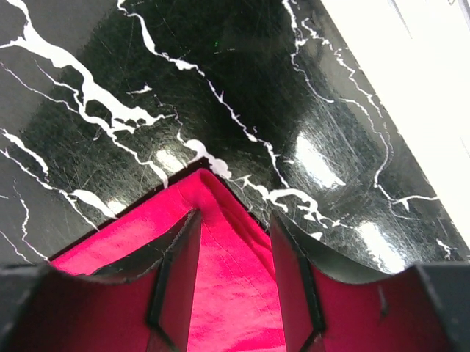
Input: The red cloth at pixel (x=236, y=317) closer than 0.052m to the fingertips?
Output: no
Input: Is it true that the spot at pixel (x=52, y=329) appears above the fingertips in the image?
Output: no
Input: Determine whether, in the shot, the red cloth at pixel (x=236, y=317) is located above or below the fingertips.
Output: below
